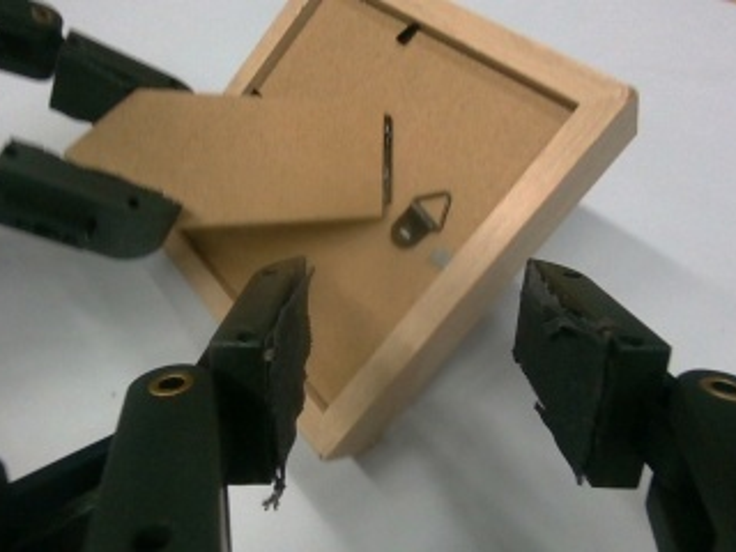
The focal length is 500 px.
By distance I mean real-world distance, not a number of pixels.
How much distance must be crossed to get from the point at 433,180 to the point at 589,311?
7.3 centimetres

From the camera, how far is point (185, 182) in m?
0.137

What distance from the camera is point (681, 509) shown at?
2.40 inches

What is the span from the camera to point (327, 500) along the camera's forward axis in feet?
0.490

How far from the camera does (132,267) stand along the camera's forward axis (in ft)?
0.681

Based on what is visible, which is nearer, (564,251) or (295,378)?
(295,378)

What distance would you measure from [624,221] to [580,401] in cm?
14.6

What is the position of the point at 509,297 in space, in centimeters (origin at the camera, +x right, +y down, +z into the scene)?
(5.2, 0.8, 18.3)

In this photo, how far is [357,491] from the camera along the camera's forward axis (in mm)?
150

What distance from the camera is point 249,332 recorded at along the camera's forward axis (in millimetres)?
73

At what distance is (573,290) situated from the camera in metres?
0.086

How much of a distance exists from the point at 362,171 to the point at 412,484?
0.308ft

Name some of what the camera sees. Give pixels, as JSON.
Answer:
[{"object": "small metal hanger", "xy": [424, 219]}]

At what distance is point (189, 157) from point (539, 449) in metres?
0.134

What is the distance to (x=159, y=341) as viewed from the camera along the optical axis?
0.186m

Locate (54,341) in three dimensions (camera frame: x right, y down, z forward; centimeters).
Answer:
(-12.1, 2.5, 19.0)

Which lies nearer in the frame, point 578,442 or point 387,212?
point 578,442
